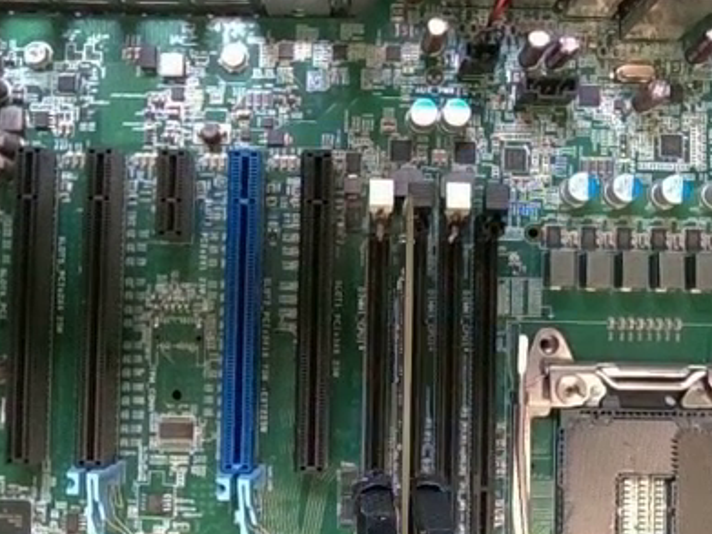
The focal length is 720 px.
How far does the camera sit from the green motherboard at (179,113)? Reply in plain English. I'd estimate 8.3 in.
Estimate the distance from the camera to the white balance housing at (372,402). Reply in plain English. I can't tell, because I don't see any white balance housing.
